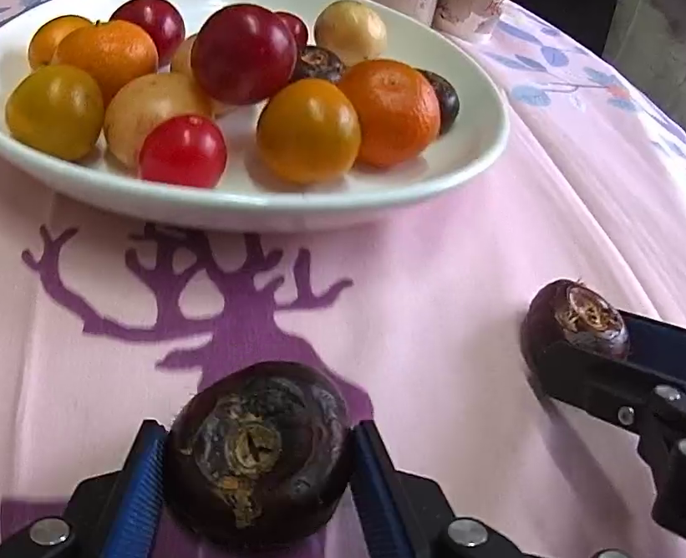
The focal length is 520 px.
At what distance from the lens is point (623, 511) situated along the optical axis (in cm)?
13.8

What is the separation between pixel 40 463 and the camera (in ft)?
0.355

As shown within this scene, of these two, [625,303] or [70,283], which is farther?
[625,303]

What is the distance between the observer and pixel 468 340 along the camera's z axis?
6.73 inches

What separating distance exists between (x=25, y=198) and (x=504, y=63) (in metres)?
0.343

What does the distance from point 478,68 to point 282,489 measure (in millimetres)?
240

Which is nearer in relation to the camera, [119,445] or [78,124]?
[119,445]

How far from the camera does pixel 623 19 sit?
1.272 metres

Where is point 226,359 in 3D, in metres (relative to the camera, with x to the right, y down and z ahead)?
(-0.033, 0.023, 0.144)

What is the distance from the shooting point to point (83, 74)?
16.1 centimetres

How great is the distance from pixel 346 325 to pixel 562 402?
80 millimetres

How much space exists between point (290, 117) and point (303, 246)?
45 millimetres

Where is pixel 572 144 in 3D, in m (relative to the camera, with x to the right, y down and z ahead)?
(0.145, -0.084, 0.291)

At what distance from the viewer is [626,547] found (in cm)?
12.9

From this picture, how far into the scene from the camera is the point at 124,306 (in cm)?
14.7

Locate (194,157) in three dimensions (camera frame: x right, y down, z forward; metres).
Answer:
(-0.045, -0.038, 0.151)

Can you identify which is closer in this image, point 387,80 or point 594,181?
point 387,80

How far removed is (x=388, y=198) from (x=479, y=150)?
2.91 inches

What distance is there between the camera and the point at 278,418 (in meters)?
0.112

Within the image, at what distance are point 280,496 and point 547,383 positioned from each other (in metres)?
0.099

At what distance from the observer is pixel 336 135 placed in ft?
0.574

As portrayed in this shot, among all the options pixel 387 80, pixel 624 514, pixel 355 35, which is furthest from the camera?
pixel 355 35

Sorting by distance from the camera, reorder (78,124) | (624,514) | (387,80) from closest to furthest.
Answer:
(624,514) → (78,124) → (387,80)
